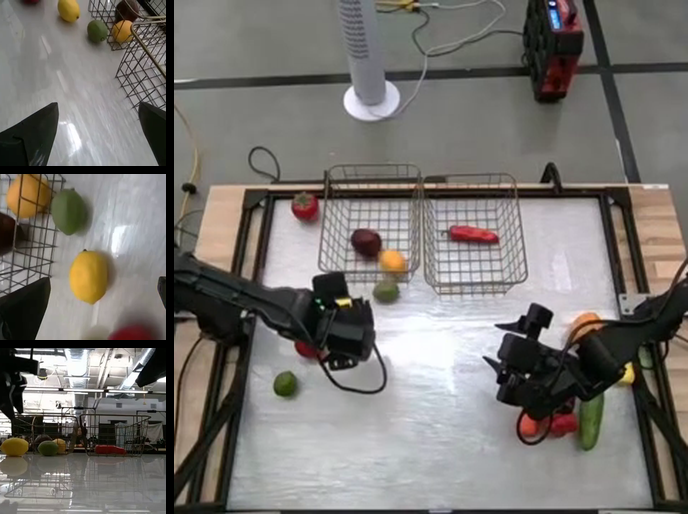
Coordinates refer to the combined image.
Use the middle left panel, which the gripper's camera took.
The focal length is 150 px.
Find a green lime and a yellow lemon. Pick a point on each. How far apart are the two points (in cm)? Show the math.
Green lime: at (68, 211), depth ≈ 17.9 cm
Yellow lemon: at (88, 276), depth ≈ 17.1 cm
Difference across the image ≈ 8.1 cm
Depth difference = 17.9 - 17.1 = 0.8 cm
Distance = sqrt(difference across the image^2 + depth difference^2) = sqrt(8.1^2 + 0.8^2) = 8.1 cm
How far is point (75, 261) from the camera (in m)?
0.19
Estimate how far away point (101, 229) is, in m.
0.21
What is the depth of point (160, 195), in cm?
18.2
